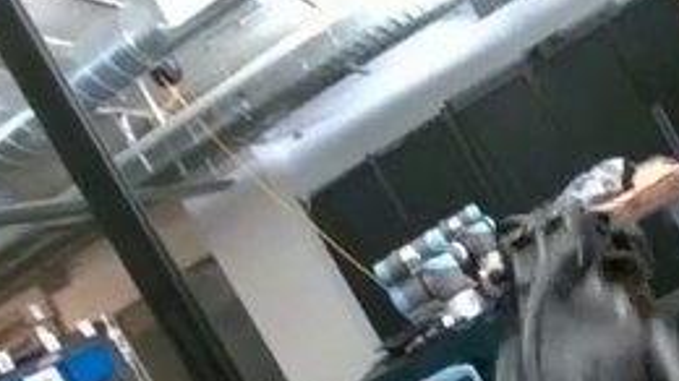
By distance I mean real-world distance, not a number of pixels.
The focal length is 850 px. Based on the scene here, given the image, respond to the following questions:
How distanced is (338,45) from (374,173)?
2.500ft

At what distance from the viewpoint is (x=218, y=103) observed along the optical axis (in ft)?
16.202

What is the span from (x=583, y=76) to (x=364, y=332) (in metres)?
1.843

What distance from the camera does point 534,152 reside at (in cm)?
455.4

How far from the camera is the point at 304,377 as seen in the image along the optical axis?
15.934 feet

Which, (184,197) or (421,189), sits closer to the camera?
(421,189)

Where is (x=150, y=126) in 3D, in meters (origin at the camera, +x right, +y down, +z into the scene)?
(-1.060, -0.346, 4.848)

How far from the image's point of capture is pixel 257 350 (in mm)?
4948

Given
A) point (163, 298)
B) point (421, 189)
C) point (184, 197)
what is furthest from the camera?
point (184, 197)

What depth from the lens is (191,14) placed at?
12.927 feet

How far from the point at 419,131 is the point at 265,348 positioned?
1.550 metres

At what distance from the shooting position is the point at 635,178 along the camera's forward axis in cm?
295.2

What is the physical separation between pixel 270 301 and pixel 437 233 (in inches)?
84.68

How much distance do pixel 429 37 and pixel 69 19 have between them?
1.974 meters

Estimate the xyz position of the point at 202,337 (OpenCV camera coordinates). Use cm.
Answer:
(-13.1, 14.2, 80.1)

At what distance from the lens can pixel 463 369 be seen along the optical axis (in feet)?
8.865

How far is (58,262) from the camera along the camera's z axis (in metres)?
4.804

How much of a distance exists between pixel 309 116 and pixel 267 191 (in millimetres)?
514

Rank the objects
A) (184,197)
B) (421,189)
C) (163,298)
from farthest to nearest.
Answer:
(184,197)
(421,189)
(163,298)

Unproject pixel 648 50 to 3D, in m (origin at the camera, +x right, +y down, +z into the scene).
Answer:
(1.607, -0.715, 4.425)

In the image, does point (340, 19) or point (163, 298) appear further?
point (340, 19)

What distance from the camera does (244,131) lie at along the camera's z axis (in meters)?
5.223
